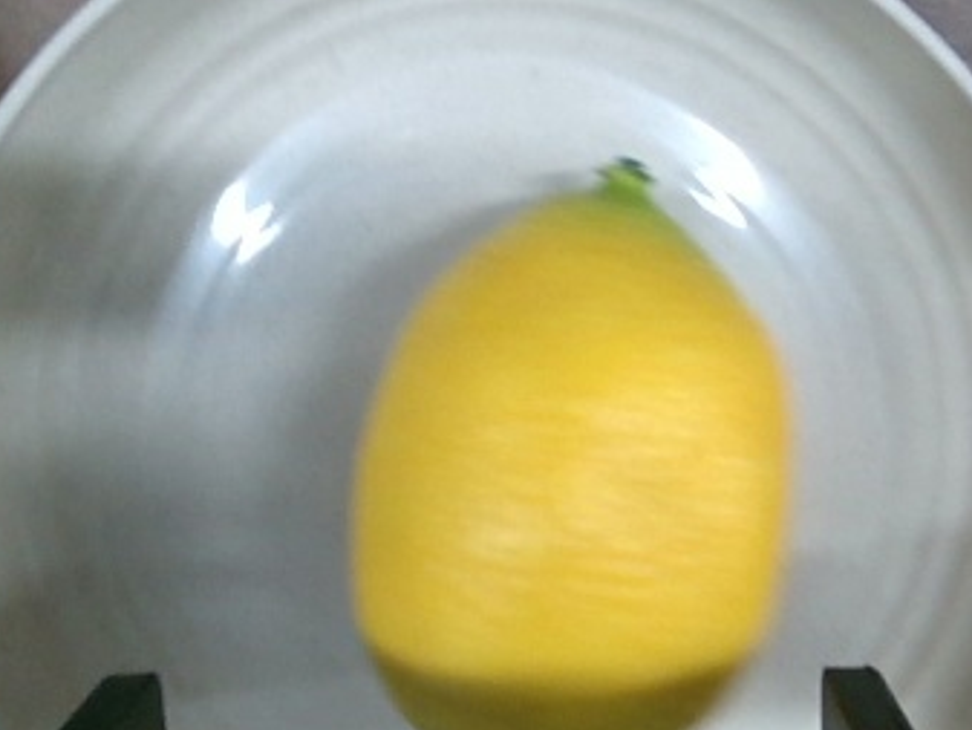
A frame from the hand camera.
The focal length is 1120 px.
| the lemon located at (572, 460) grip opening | 0.06 meters |
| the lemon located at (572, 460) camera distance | 0.13 meters |
